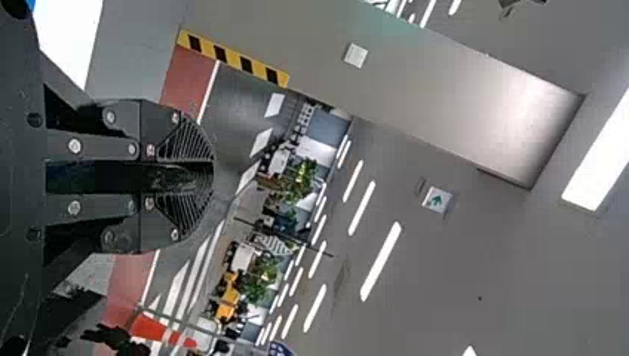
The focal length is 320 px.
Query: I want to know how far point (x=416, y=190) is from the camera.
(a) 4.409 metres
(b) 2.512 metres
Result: a
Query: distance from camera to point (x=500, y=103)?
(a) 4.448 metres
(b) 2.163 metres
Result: b
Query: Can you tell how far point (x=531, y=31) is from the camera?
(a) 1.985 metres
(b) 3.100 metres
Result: b
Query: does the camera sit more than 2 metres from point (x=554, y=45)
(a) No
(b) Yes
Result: b
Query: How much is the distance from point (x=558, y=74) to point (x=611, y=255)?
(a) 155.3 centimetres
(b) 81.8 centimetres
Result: a
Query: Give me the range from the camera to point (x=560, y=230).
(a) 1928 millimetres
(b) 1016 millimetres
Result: a
